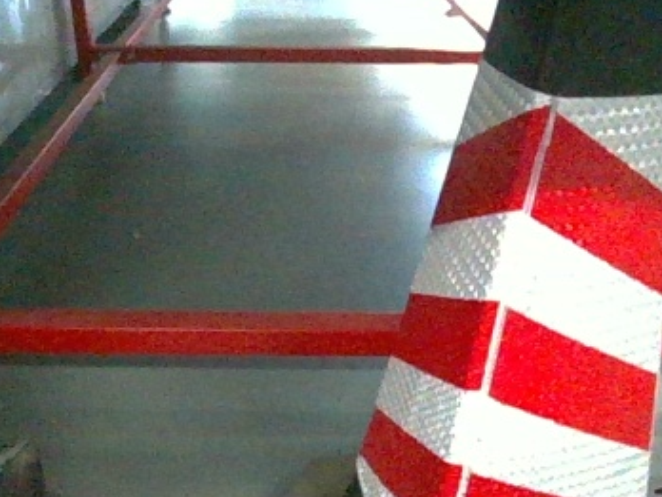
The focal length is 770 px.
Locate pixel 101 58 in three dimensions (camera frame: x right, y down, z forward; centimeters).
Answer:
(-60.1, -49.7, 202.1)

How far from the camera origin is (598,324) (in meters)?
0.54

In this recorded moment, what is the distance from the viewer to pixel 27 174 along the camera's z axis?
4.243 ft

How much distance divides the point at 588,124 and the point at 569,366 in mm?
169

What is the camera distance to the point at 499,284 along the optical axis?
51.7 centimetres

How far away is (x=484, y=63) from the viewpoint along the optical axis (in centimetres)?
54.5

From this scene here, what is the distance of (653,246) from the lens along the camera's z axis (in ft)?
1.72

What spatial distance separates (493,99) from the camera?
528 millimetres

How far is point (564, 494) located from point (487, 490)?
6.6cm

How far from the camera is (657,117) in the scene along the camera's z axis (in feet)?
1.61

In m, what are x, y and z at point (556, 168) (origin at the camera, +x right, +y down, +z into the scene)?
(0.138, -0.049, 0.487)

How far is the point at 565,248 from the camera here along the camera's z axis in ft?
1.67

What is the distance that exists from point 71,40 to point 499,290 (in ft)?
6.12

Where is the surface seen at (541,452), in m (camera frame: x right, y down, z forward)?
(0.153, 0.150, 0.563)

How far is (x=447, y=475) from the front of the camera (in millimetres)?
569

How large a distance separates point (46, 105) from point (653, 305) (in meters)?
1.78

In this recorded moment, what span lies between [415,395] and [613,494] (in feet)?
0.56

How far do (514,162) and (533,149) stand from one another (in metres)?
0.02
